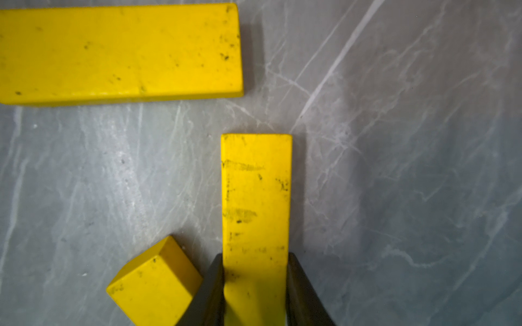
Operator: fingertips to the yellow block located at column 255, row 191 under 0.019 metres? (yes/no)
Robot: No
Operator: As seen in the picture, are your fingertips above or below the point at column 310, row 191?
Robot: Below
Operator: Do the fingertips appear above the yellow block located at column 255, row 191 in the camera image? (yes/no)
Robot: No
